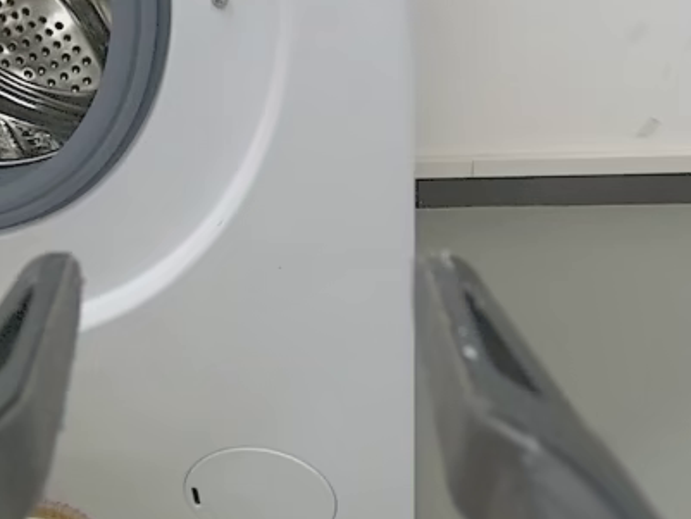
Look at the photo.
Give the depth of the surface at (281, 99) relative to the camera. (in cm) approximately 45.9 centimetres
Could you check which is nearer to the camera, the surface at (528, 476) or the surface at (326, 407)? the surface at (528, 476)
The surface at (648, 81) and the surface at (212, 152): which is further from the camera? the surface at (648, 81)
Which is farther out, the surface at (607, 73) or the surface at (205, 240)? the surface at (607, 73)
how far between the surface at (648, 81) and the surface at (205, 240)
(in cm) approximately 73.7 centimetres
